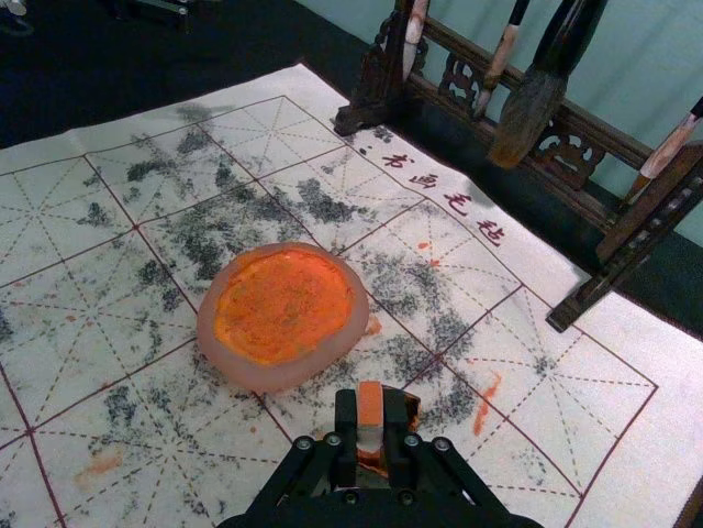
**Is distance camera to the ink dish smaller than 10 cm? Reply YES or NO.**
NO

**Range to the point at (x=226, y=305)?**
26 cm

**Find the distance between the orange-ended block and the camera.**
15 cm

